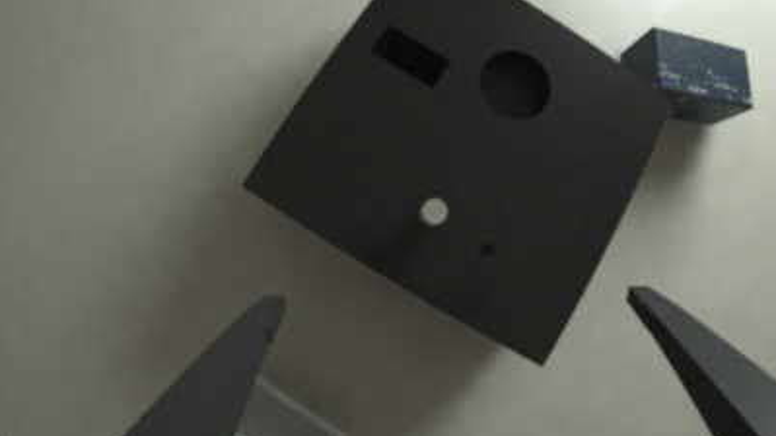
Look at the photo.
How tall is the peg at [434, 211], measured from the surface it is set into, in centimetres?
1.3
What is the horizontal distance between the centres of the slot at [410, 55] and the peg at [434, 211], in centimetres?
8.0
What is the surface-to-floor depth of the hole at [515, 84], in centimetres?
1.5
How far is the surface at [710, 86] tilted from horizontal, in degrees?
1
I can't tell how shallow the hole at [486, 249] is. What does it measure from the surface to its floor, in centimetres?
0.4
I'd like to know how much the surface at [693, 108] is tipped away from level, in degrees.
90
